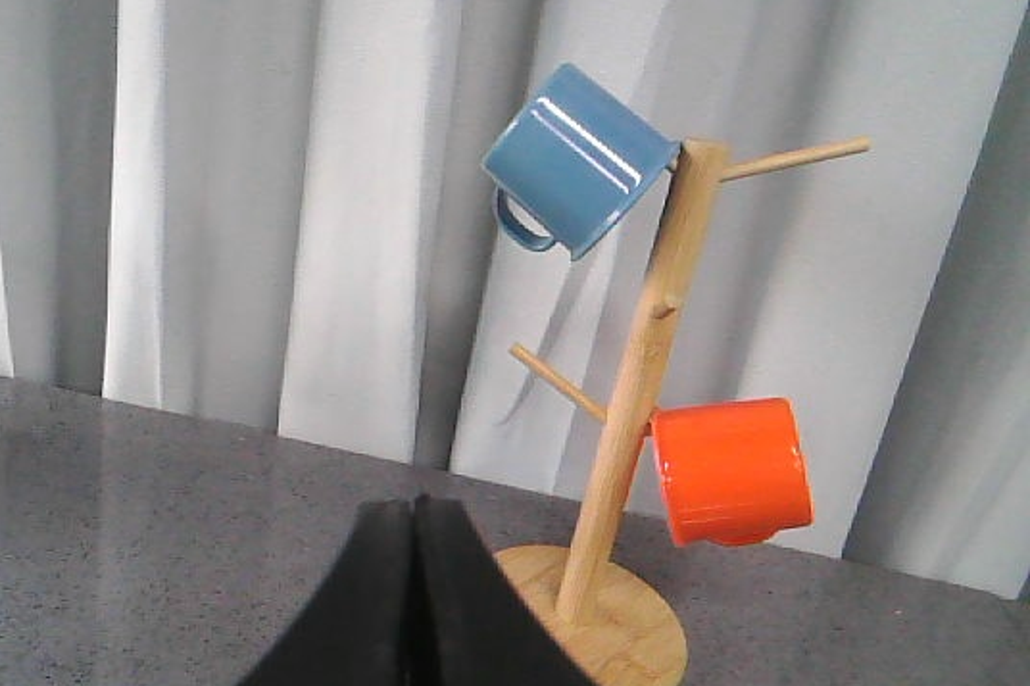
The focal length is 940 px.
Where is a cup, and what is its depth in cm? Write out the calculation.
Location: (575, 160)
Opposite edges: (509, 124), (623, 213)
Size in pixels = sqrt((623 - 509)**2 + (213 - 124)**2) = 145 px
Actual size ~ 6.6 cm
Depth = focal length * actual size / size in pixels = 940 * 6.6 / 145 = 42.8 cm
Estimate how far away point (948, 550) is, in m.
0.659
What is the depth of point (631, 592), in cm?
57.9
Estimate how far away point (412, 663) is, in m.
0.096
